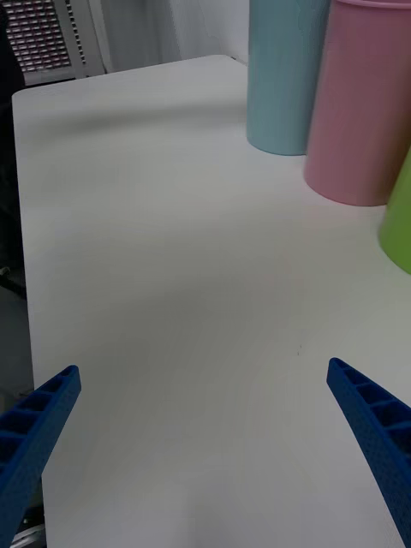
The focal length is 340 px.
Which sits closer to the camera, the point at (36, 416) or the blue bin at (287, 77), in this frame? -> The point at (36, 416).
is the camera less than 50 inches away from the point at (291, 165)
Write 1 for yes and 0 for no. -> 1
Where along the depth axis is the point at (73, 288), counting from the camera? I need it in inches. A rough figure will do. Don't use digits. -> Fifteen inches.
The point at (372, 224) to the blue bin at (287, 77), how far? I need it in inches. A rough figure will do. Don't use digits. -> Ten inches.
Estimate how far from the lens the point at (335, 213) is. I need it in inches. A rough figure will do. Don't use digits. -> Eighteen inches.
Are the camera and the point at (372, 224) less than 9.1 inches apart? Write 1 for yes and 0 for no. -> 0
